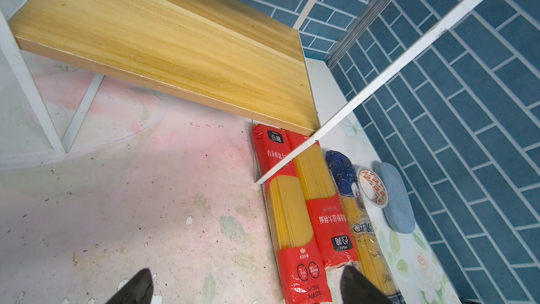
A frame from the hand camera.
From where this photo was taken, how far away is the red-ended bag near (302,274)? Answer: 11.8 inches
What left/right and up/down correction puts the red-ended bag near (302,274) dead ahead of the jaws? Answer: Right: 3.1 inches, down: 7.7 inches
